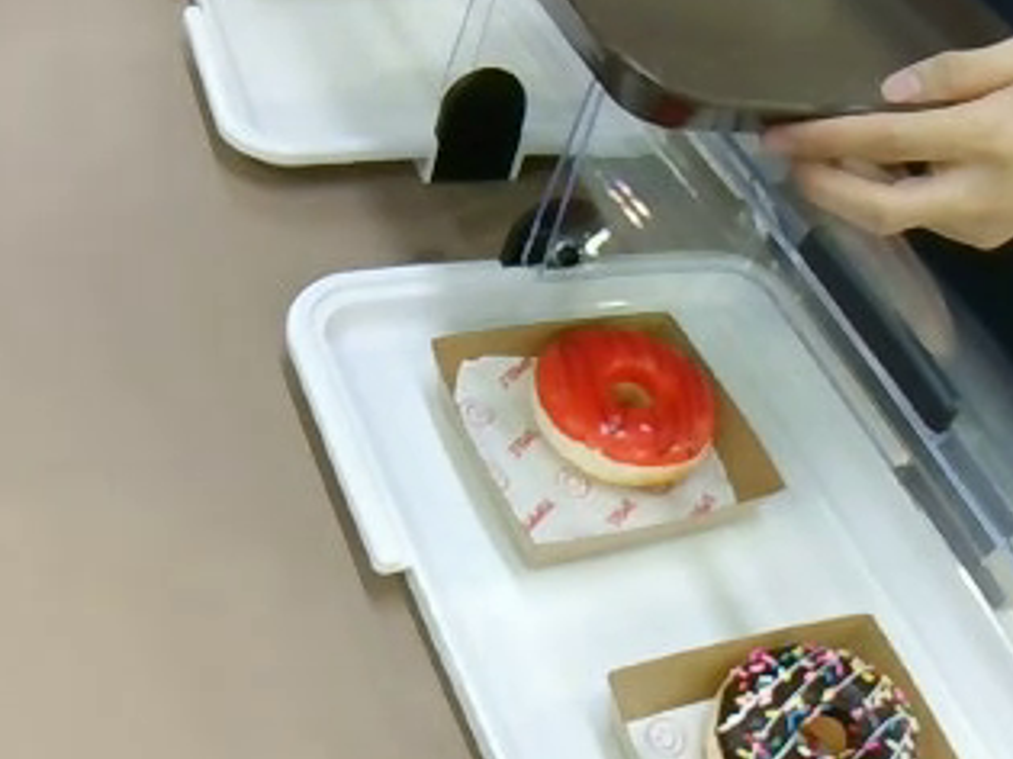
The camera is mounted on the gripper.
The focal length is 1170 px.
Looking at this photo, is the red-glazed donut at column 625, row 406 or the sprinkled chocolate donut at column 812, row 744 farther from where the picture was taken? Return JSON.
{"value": "red-glazed donut"}
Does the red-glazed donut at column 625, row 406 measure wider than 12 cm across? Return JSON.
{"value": false}
